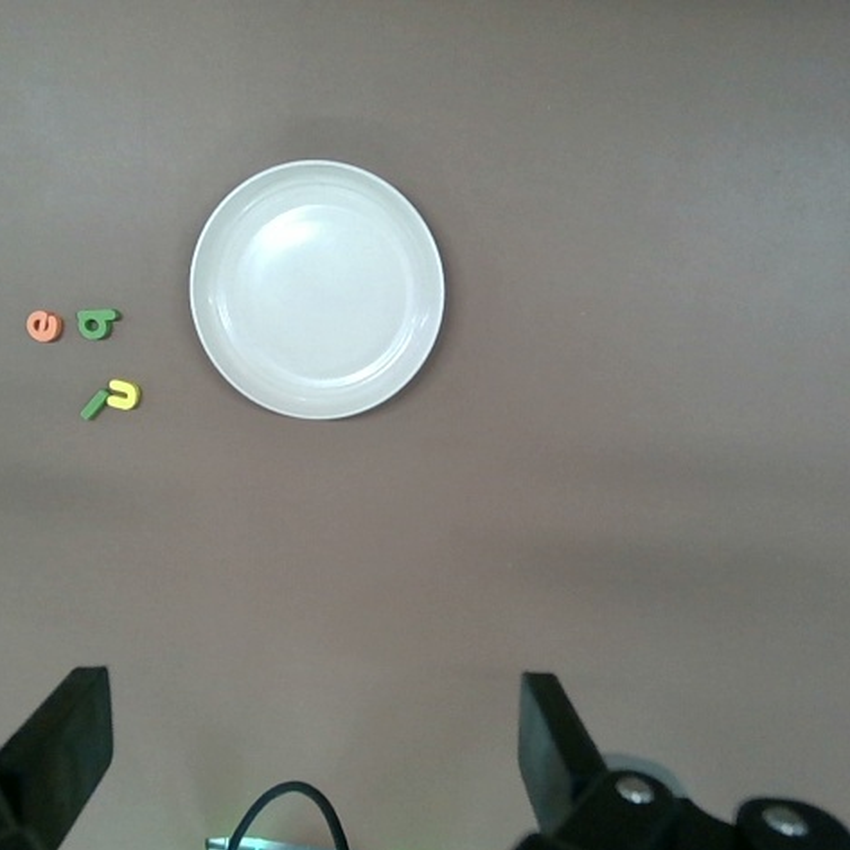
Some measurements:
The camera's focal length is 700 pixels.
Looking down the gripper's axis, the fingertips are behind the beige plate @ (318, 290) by 415 mm.
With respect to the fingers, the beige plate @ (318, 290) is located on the left.
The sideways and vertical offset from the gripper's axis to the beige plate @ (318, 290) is 24 mm left and 129 mm up.
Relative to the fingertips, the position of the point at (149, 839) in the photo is lower.
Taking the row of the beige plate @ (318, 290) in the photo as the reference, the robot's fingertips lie below it.
